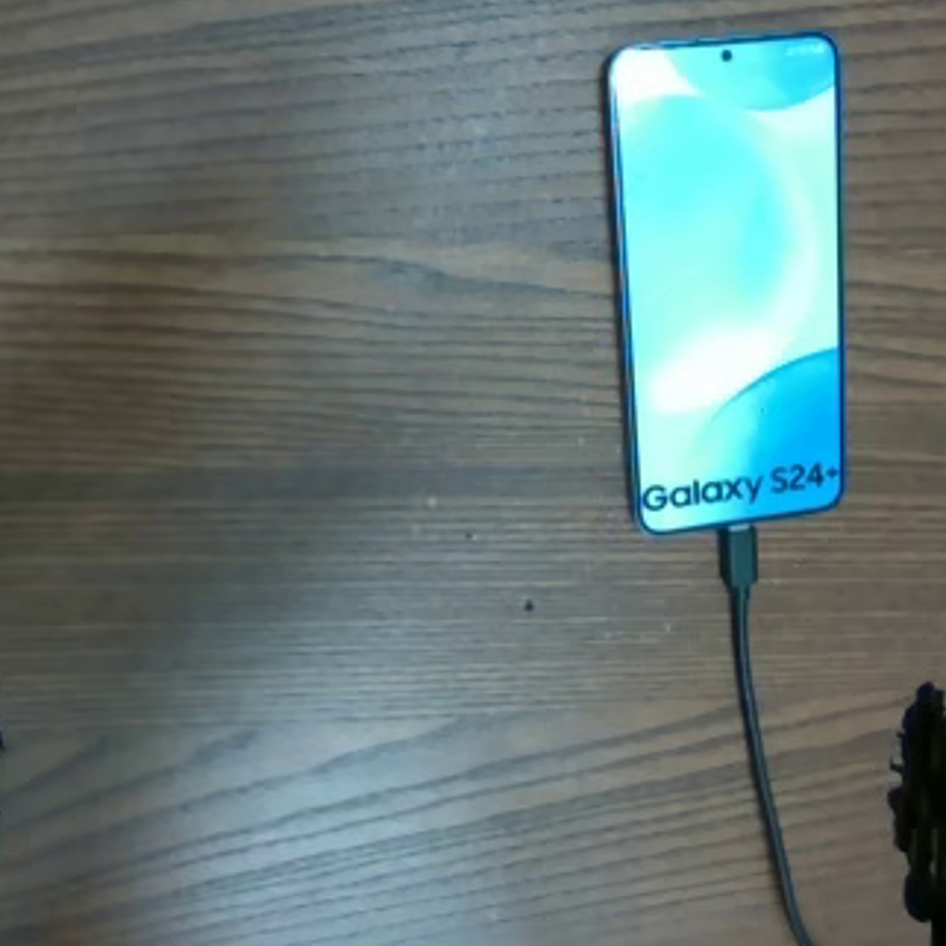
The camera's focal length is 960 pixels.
Q: Tell me how wide the phone is. Measure in centimeters.
A: 7.4 cm.
